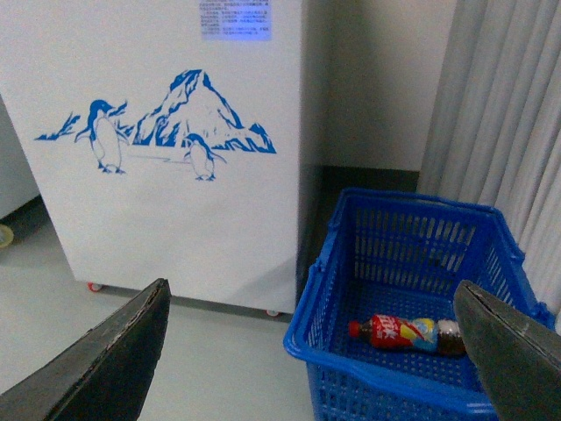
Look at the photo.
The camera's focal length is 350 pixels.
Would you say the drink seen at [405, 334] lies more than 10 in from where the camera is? yes
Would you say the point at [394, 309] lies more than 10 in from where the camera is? yes
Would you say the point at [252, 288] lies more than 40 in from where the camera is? no
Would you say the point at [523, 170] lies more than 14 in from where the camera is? yes
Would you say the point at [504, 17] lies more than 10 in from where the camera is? yes
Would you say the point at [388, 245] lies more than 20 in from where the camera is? yes
